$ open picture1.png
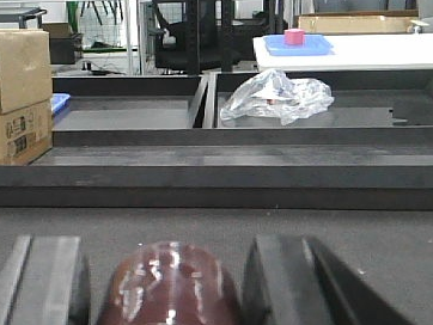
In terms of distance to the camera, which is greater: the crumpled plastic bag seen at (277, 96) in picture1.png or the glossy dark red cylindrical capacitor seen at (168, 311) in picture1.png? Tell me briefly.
It would be the crumpled plastic bag.

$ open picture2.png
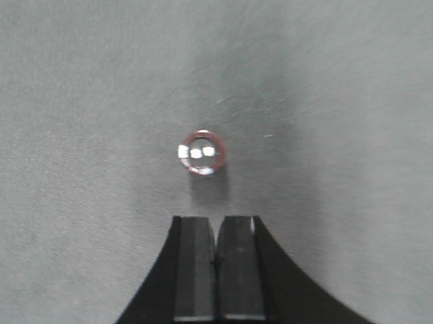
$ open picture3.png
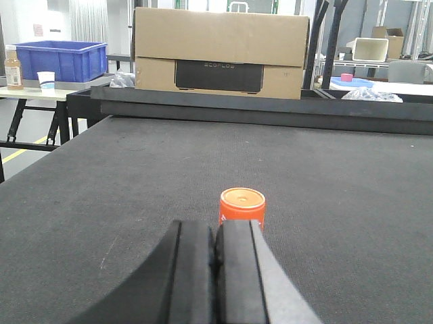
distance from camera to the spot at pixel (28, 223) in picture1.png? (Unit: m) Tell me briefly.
Approximately 0.909 metres.

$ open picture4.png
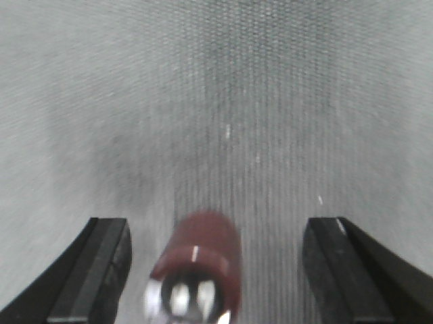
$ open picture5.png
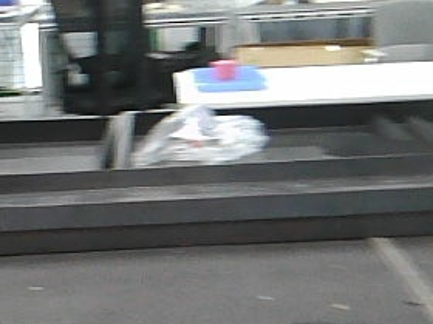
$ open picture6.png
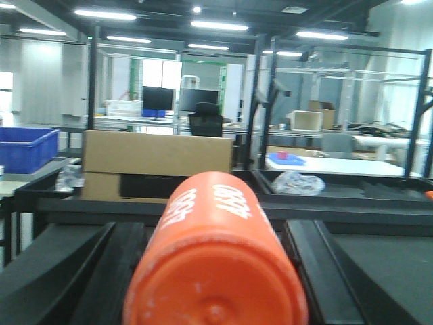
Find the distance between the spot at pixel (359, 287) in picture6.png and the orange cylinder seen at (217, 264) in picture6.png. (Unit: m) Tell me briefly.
~0.034 metres

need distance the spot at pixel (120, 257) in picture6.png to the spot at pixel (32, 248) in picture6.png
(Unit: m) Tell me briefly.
roughly 0.911 metres

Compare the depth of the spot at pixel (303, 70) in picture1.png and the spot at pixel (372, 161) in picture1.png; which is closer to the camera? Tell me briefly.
The spot at pixel (372, 161) in picture1.png.

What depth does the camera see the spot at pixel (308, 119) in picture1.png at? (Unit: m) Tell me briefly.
It's about 1.537 metres away.

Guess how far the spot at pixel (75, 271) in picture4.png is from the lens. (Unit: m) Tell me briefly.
0.087 metres or so.

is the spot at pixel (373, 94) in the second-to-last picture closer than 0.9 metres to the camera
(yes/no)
no

